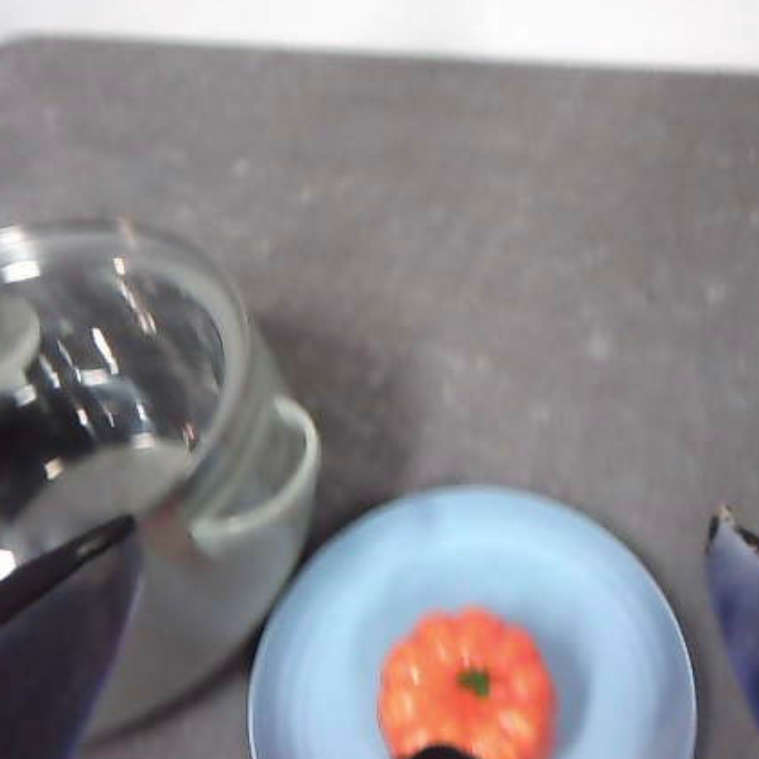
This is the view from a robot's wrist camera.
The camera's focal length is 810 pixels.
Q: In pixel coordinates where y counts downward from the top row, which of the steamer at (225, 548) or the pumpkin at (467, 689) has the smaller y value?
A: the steamer
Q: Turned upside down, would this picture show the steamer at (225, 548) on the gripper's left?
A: no
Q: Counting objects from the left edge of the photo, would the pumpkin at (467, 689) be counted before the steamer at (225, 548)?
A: no
